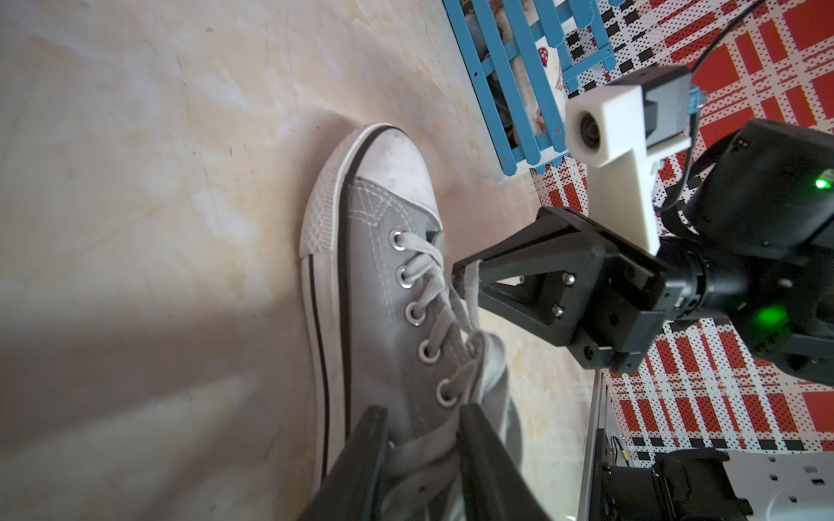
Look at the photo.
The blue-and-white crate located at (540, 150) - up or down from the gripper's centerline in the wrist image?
up
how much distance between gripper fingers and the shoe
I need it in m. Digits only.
0.024
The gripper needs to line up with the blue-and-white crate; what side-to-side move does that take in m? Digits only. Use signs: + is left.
-0.178
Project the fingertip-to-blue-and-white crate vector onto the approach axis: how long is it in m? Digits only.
0.397
